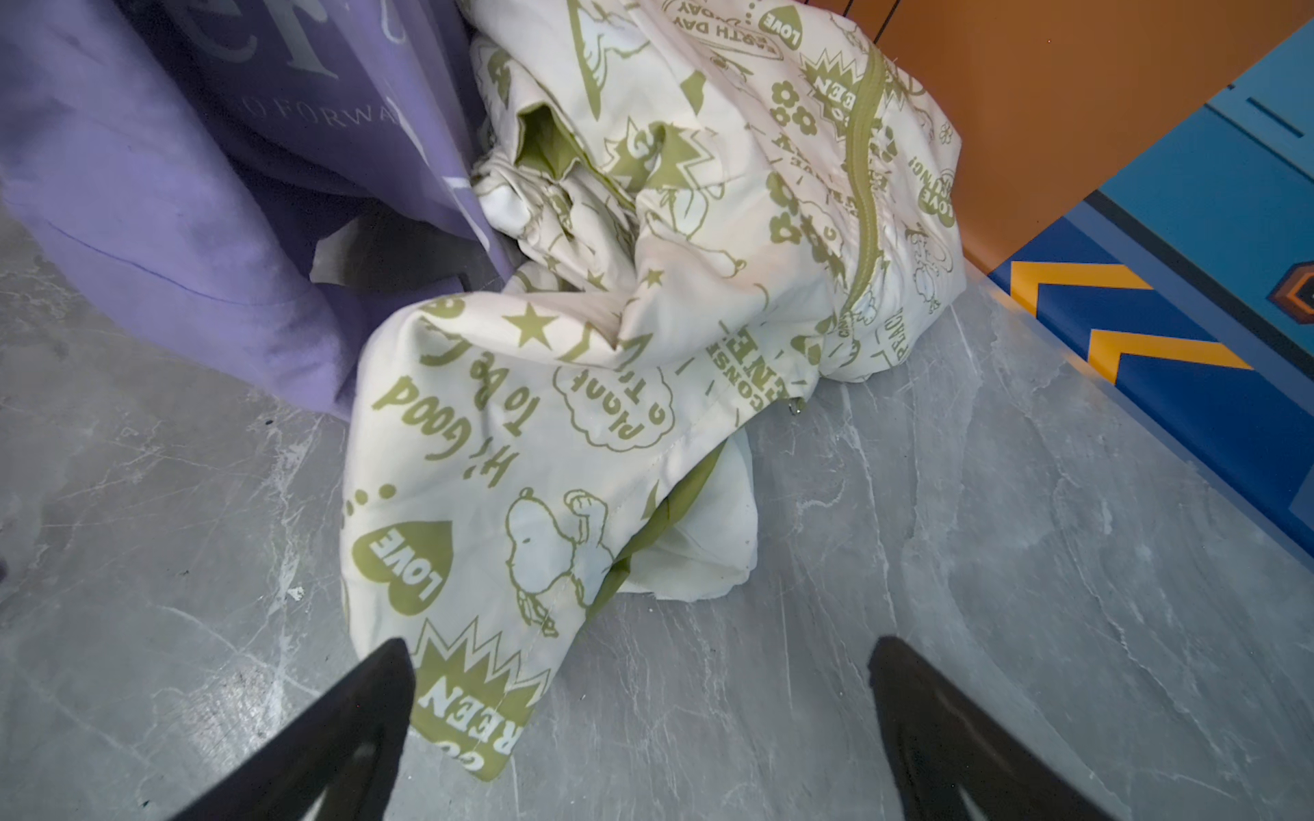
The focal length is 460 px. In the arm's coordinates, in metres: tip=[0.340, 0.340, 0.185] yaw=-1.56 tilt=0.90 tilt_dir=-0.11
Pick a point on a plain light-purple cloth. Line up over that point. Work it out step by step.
Plain light-purple cloth: pixel (189, 209)
Spot straight below the gripper: (588, 636)
Offset right in the image ≈ -0.130 m
Offset up in the image ≈ 0.111 m
Image right, in the arm's axes = (cos(yaw), sin(yaw)) = (cos(-1.56), sin(-1.56)) = (0.011, -1.000)
Image up, in the arm's axes = (-sin(yaw), cos(yaw)) = (1.000, 0.011)
Move = offset right · image right + offset up · image up = -0.130 · (0.011, -1.000) + 0.111 · (1.000, 0.011) = (0.110, 0.131) m
Goal = tip + move = (0.340, 0.340) + (0.110, 0.131) = (0.450, 0.471) m
Length of the move = √(0.110² + 0.131²) = 0.171 m
Lined up before moving (within 0.02 m)? 0.171 ≥ 0.02, so no
